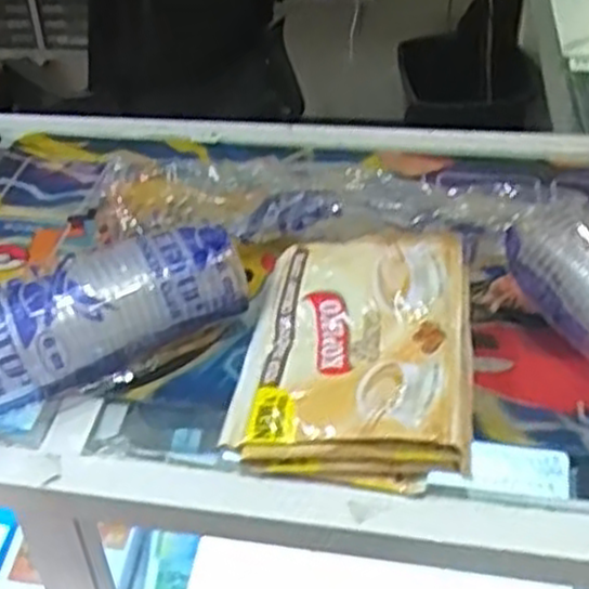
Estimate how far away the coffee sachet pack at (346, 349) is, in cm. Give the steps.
Edge pixels: (371, 235), (371, 489)
Physical span ~ 14.7 cm
Span in the image = 489 - 235 = 254 px
Focal length ~ 850 px
Distance from the camera = focal length * physical span / span in the image = 850 * 14.7 / 254 = 49.2 cm
